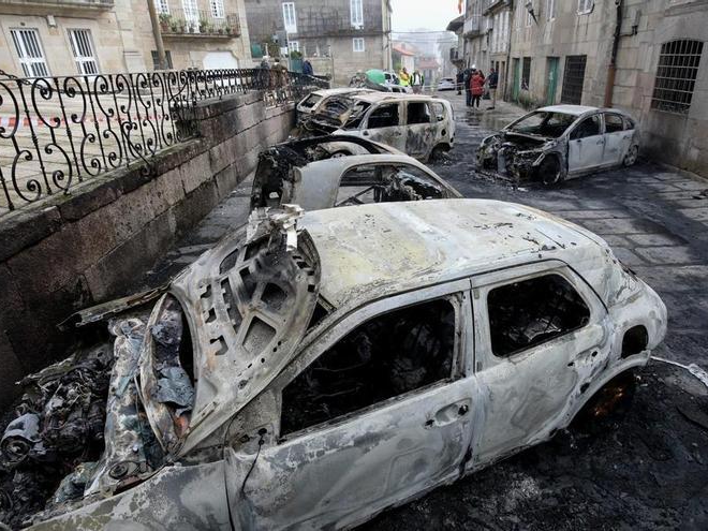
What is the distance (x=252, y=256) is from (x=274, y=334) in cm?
74

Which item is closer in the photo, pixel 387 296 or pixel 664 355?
pixel 387 296

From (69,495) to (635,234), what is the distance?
7719 millimetres

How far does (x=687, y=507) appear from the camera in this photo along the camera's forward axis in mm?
2681

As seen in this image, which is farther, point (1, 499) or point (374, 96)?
point (374, 96)

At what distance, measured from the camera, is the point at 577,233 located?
3.06 metres

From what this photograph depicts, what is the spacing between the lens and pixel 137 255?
5821mm

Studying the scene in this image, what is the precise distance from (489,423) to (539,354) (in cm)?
51

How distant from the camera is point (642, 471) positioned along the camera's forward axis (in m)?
2.94

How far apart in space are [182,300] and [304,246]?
998 millimetres

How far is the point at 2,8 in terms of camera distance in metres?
14.0

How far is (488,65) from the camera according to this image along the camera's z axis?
31.0 metres

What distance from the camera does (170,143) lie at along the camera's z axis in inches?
289

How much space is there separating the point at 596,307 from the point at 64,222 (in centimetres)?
480

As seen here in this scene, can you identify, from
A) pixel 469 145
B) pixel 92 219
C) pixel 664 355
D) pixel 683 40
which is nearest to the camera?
pixel 664 355

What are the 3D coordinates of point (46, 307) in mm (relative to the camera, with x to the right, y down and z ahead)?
(-2811, 384, 4158)

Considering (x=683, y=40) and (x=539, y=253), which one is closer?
(x=539, y=253)

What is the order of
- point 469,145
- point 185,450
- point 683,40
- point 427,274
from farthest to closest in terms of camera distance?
point 469,145, point 683,40, point 427,274, point 185,450

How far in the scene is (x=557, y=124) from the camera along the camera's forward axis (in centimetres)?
998

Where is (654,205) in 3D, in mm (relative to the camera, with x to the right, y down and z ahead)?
(5925, -1183, 8100)

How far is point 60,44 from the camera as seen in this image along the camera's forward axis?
632 inches

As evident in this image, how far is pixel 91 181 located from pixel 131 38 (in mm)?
17547

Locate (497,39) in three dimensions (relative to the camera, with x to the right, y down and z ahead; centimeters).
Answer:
(956, -1506, 2808)
